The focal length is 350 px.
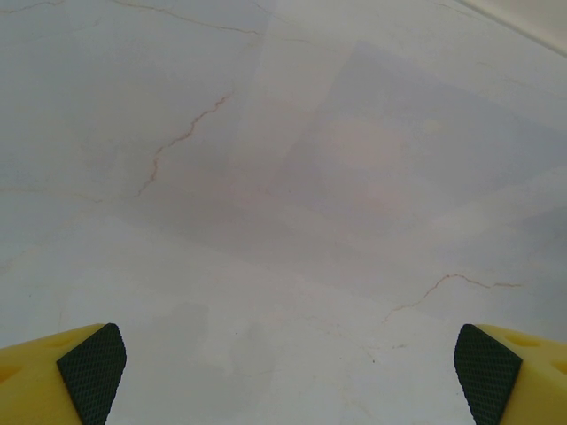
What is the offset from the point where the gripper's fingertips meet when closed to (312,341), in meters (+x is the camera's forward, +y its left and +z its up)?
(0.121, -0.016, -0.045)

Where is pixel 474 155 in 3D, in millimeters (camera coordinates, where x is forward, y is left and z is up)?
(298, -164, 49)

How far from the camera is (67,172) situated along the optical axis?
0.671 ft

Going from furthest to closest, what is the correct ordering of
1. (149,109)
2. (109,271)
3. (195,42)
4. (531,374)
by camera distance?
1. (195,42)
2. (149,109)
3. (109,271)
4. (531,374)

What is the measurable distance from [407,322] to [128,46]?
0.270m

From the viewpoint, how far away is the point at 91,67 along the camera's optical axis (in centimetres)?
22.8

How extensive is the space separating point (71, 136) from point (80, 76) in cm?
4.4

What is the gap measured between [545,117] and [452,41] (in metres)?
0.119

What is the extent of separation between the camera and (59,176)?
0.665 feet

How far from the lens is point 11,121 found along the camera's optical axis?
0.671 ft

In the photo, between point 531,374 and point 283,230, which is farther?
point 283,230

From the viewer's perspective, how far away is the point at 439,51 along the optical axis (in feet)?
1.070

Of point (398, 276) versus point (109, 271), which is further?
point (398, 276)

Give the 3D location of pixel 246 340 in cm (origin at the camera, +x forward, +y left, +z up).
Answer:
(20.4, 2.2, -7.5)

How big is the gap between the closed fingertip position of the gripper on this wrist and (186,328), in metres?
0.122

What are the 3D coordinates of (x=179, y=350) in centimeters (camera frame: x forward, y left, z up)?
(19.3, 5.8, -7.7)

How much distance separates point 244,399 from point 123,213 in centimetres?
12.8

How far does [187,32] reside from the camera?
25.6 cm

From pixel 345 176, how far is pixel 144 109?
146 millimetres

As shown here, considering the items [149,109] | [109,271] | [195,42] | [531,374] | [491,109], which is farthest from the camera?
[491,109]

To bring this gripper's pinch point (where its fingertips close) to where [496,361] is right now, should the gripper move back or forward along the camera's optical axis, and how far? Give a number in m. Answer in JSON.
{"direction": "back", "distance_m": 0.017}

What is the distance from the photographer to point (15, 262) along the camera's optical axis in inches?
7.25

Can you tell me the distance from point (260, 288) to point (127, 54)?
0.599ft

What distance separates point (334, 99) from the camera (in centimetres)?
27.4

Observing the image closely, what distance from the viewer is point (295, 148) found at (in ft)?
0.825

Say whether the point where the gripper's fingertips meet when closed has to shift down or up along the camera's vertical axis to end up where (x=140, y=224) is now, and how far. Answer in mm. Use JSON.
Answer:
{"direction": "up", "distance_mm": 27}

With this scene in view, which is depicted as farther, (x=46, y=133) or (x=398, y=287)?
(x=398, y=287)
